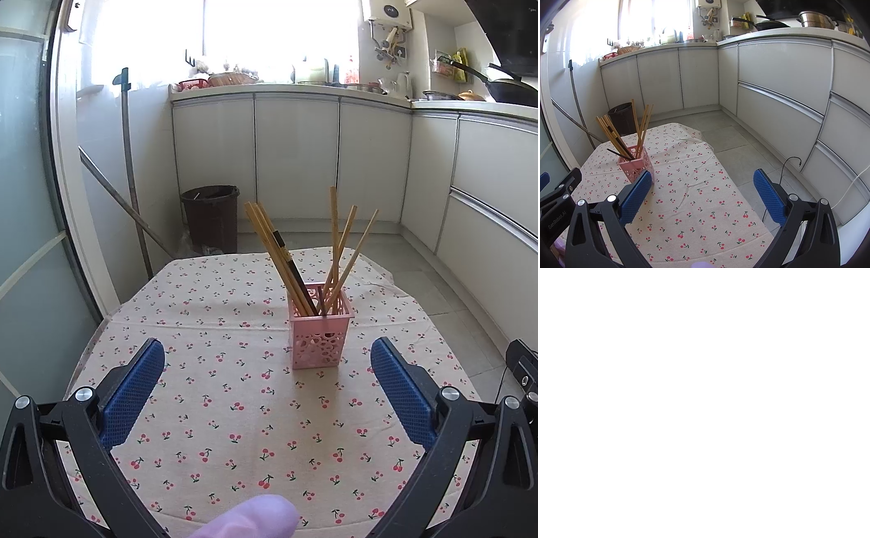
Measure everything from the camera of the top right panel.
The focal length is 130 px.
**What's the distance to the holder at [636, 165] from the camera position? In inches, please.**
11.2 in.

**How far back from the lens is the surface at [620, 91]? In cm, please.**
100.8 cm.

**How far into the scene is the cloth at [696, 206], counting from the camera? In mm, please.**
275 mm.

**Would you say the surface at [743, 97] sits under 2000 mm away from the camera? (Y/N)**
Y.

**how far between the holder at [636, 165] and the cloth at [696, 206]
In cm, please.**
18.0 cm.

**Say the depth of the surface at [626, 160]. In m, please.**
0.304 m.

